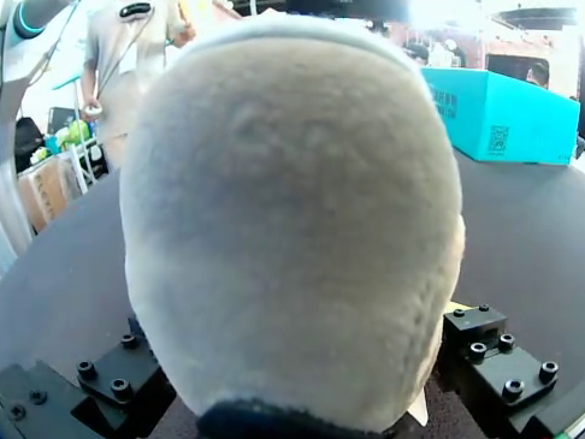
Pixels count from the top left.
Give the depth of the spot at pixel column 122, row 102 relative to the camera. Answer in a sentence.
In camera coordinates, the spot at pixel column 122, row 102 has a depth of 768 millimeters.

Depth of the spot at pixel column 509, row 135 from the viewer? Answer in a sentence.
Relative to the camera, the spot at pixel column 509, row 135 sits at a depth of 269 millimeters.

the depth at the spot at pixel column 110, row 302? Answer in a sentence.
The spot at pixel column 110, row 302 lies at roughly 140 millimeters from the camera.

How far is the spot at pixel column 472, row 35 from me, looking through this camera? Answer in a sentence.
The camera sees the spot at pixel column 472, row 35 at a depth of 3342 millimeters.

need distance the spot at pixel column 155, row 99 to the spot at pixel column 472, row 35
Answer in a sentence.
As the crow flies, the spot at pixel column 155, row 99 to the spot at pixel column 472, row 35 is 6441 millimeters.

